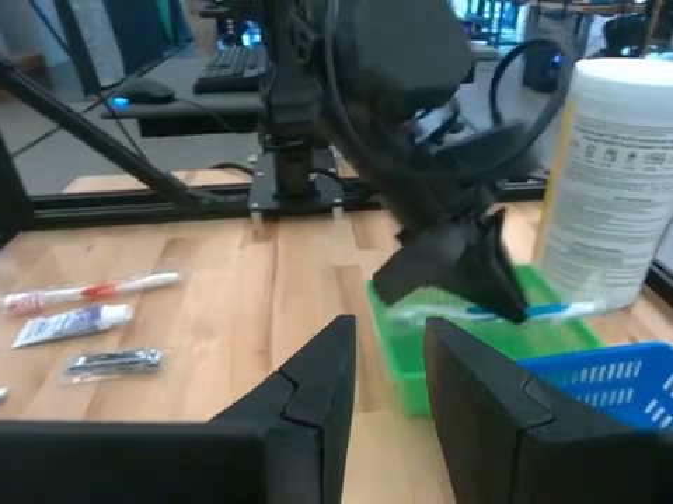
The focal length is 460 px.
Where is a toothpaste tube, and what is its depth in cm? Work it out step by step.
Pixel: (93, 319)
Edges: (16, 336), (130, 311)
Span in the image = sqrt((130 - 16)^2 + (336 - 311)^2) = 117 px
Physical span ≈ 10.1 cm
Distance = focal length * physical span / span in the image = 460 * 10.1 / 117 = 39.7 cm
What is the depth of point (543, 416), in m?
0.06
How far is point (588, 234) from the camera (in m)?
0.40
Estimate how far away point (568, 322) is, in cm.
34.5
